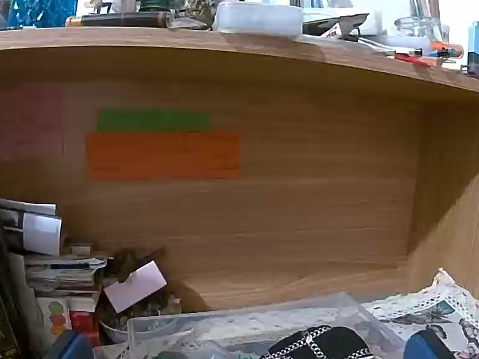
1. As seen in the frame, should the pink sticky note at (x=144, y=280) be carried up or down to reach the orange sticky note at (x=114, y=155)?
Up
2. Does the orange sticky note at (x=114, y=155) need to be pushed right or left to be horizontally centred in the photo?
Right
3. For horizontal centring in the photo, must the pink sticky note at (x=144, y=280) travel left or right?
Right
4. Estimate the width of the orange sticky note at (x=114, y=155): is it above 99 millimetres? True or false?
False
